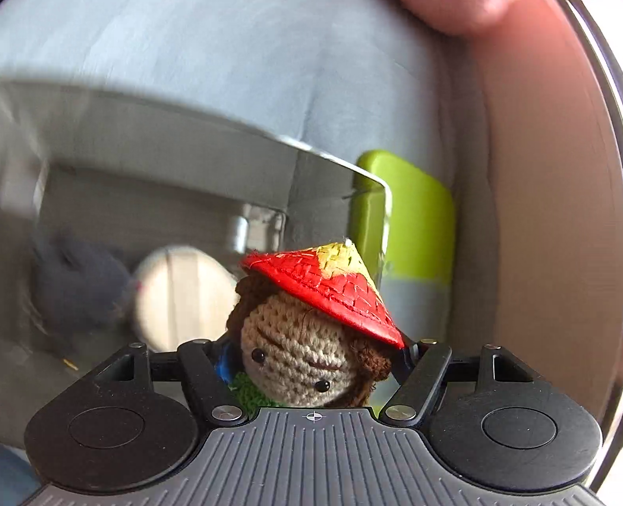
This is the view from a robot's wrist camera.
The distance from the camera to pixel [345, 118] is 15 in.
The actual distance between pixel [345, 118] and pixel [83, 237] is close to 14 in.
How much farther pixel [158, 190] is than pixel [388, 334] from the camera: 6 in.
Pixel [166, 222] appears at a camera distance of 10 in.
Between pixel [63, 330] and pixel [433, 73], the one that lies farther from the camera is pixel [433, 73].
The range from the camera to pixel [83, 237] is 8 in.
